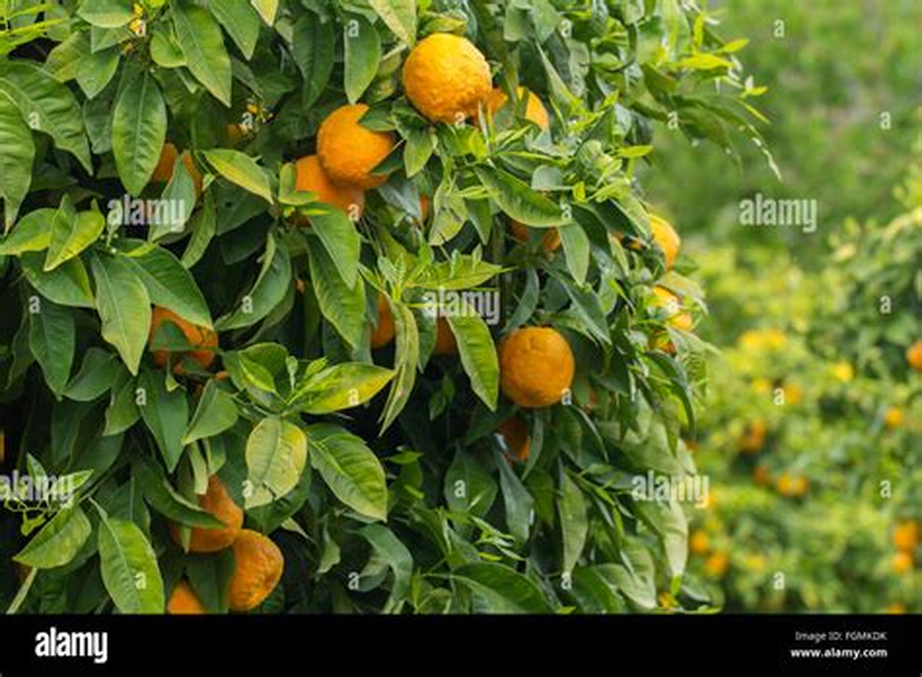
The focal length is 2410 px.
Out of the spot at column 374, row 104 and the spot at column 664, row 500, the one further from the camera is the spot at column 664, row 500.
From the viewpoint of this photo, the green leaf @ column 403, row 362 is 1.9 meters away.
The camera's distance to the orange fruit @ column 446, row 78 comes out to 2.0 meters.
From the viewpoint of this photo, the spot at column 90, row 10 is 1.9 meters away.
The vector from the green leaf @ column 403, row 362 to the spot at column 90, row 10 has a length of 0.4 meters.
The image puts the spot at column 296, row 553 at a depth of 2.1 meters.
